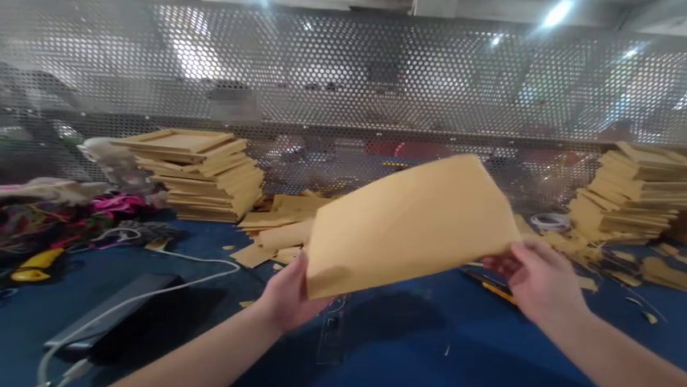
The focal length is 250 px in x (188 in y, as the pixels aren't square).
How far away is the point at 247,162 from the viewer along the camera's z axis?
0.611 metres

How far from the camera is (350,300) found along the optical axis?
369mm

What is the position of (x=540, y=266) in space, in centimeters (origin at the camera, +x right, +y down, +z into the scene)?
(22.2, 10.8, 23.7)

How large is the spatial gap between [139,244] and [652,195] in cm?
101.8

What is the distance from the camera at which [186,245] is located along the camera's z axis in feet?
1.807

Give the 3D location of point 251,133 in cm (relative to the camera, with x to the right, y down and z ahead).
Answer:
(-19.5, -16.9, 62.8)

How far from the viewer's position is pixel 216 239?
0.565 meters

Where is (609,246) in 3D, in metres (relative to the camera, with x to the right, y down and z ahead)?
(0.617, 0.158, 0.461)

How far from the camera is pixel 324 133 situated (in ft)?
1.976

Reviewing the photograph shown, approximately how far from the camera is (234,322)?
0.262 m

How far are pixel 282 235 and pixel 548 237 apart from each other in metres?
0.615

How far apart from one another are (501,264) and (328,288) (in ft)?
0.712

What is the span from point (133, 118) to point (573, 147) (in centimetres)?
97.5

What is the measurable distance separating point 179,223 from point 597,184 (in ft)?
3.239

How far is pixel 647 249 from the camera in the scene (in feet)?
1.484

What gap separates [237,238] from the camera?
0.565m

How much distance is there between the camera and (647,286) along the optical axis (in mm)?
346
